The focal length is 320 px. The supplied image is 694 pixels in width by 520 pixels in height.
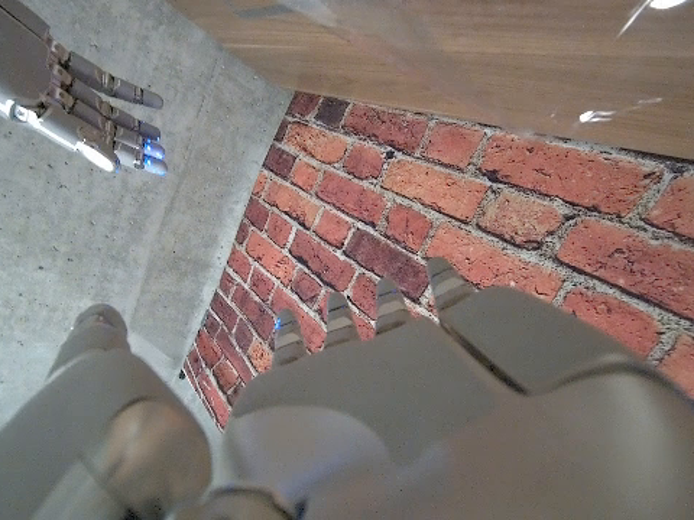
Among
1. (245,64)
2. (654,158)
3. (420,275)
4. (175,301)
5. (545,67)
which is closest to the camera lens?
(545,67)

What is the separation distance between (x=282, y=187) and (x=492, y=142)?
17.96 inches

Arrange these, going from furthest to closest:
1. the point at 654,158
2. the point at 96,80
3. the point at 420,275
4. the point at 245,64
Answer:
1. the point at 245,64
2. the point at 420,275
3. the point at 654,158
4. the point at 96,80

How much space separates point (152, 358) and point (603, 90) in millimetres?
1091

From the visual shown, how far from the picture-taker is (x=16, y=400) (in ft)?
2.198

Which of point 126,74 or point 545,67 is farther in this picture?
point 126,74

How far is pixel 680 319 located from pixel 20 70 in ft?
2.136

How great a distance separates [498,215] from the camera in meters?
0.500

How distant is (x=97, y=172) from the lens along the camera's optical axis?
2.055ft

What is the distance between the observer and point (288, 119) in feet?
2.656

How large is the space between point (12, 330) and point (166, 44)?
67.8cm

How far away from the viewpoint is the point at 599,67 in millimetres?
322

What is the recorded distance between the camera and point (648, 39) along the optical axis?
27.6 cm

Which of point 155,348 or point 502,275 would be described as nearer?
point 502,275

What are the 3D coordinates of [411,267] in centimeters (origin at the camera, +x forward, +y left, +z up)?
(56.4, -10.2, -1.3)

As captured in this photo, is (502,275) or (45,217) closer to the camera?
(502,275)

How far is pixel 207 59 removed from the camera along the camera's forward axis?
70.7 cm

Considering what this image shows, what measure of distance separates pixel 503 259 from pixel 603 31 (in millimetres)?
259

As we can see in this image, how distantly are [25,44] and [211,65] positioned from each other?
547 mm

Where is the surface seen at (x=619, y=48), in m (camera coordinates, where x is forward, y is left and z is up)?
(0.294, -0.209, 0.152)

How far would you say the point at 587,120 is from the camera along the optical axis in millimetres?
406

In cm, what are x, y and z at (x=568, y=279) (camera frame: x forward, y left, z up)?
(44.3, -26.6, -2.3)

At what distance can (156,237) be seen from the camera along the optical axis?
0.774 meters
